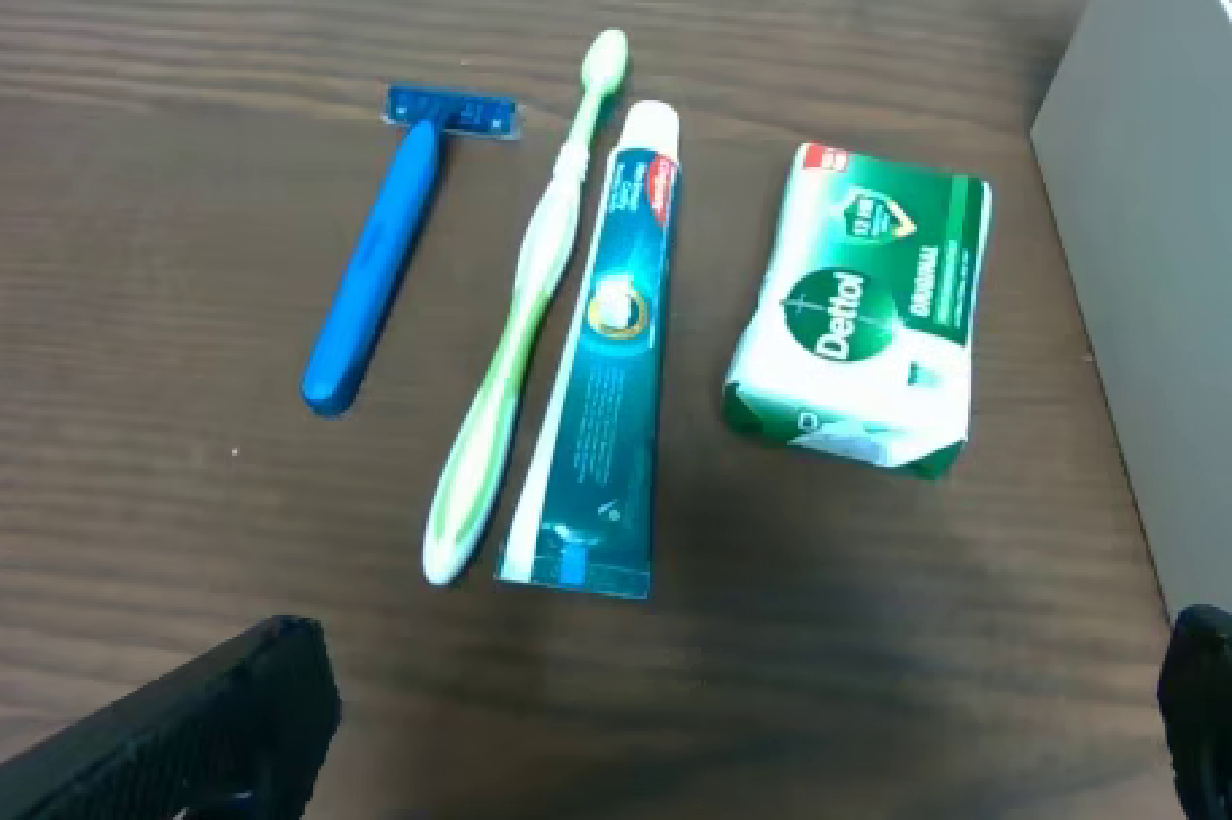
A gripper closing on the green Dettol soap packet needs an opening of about 51 mm.
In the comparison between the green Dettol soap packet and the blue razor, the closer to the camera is the green Dettol soap packet.
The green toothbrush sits 204 mm from the camera.
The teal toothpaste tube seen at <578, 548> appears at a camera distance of 197 mm.
